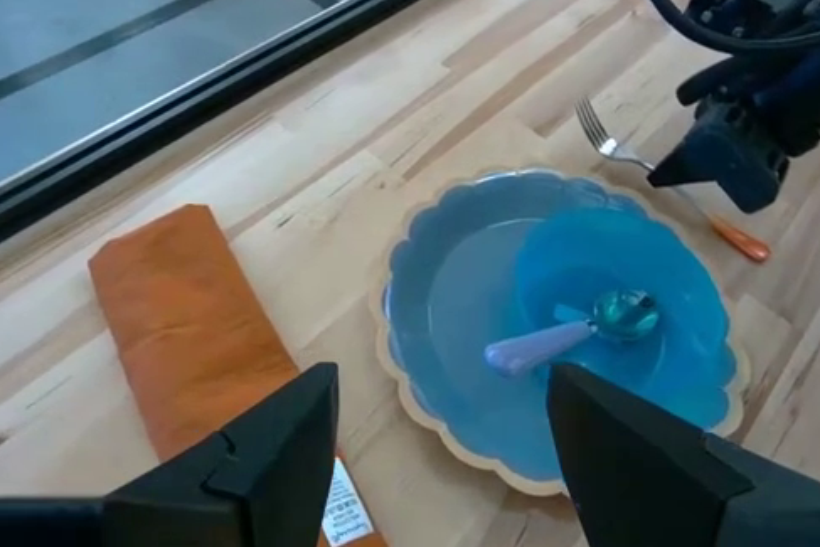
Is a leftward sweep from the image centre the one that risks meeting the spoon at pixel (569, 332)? No
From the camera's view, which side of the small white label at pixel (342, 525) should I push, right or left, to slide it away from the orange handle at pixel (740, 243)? Right
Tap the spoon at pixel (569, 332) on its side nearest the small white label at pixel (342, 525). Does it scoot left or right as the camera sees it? Right
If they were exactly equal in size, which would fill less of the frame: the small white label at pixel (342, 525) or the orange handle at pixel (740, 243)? The orange handle
